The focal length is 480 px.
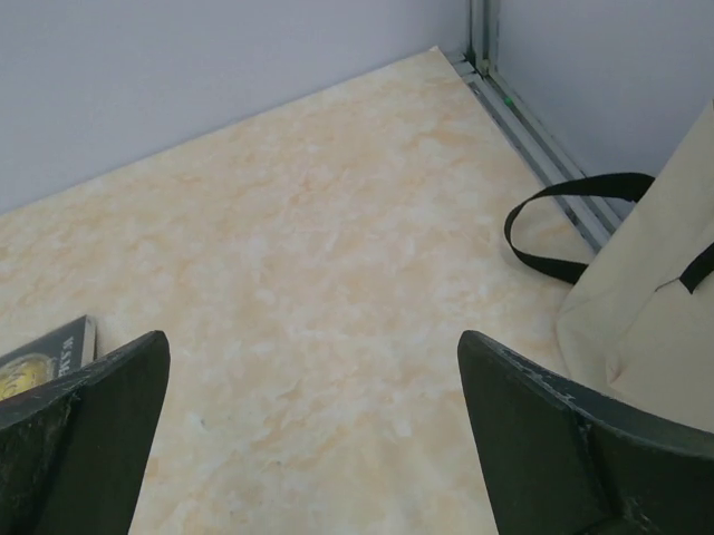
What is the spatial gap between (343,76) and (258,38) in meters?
0.125

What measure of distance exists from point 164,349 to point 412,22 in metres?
0.600

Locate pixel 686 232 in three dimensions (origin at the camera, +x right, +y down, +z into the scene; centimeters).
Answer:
(19.4, -2.1, 29.4)

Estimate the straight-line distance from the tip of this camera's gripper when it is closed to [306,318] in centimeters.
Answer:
31.6

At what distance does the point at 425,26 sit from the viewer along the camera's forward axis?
24.76 inches

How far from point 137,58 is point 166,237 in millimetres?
215

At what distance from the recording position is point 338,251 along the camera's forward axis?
49.8 centimetres

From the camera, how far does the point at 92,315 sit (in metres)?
0.516

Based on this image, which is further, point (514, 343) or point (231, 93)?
point (231, 93)

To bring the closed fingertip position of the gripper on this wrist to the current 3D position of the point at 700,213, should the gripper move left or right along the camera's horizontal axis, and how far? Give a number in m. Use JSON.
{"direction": "right", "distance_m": 0.207}

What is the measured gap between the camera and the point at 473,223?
483 millimetres

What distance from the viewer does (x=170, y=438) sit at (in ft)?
1.376

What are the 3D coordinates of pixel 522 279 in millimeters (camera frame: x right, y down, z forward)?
(147, 11, 440)

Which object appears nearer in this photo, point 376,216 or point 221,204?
point 376,216

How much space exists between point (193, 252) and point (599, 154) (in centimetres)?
44.0

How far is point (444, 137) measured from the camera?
55.7 cm

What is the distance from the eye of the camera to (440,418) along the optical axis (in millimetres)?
387

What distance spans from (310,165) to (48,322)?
1.155ft

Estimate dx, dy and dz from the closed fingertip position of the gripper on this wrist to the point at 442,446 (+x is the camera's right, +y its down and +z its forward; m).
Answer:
(0.079, 0.116, 0.226)

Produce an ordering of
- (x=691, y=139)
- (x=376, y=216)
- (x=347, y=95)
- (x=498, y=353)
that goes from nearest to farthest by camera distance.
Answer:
(x=498, y=353), (x=691, y=139), (x=376, y=216), (x=347, y=95)

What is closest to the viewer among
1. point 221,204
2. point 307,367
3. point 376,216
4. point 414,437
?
point 414,437

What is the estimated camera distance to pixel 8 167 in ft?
1.993

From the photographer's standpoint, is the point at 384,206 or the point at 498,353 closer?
the point at 498,353

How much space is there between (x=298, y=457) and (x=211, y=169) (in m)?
0.383

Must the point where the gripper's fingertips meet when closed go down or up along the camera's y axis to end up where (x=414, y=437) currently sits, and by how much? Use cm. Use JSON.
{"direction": "down", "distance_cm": 11.3}

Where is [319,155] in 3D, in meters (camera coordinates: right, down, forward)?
(-0.046, -0.135, 0.582)

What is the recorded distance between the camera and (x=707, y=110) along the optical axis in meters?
0.289
